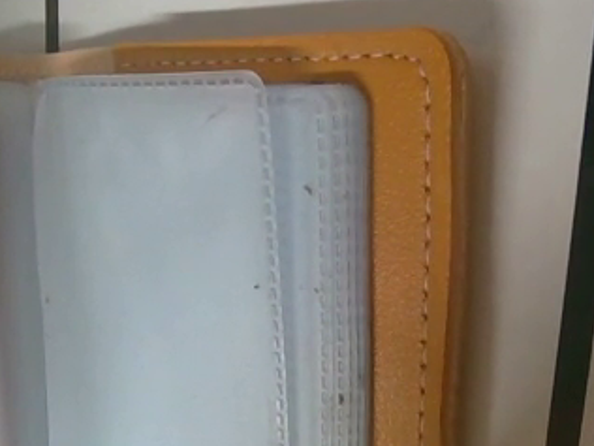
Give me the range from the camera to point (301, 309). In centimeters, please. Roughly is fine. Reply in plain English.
Point (301, 309) is at a depth of 9 centimeters.

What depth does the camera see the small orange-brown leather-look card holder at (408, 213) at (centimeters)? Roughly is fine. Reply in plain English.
The depth of the small orange-brown leather-look card holder at (408, 213) is 8 centimeters.

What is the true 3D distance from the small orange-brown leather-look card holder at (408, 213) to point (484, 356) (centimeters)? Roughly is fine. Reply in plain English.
The estimated distance from point (484, 356) to the small orange-brown leather-look card holder at (408, 213) is 2 centimeters.

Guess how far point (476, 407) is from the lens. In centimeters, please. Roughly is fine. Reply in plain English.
Point (476, 407) lies at roughly 9 centimeters from the camera.

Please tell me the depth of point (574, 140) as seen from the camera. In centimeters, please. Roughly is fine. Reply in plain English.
The distance from the camera to point (574, 140) is 8 centimeters.

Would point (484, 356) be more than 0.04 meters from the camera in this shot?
Yep.

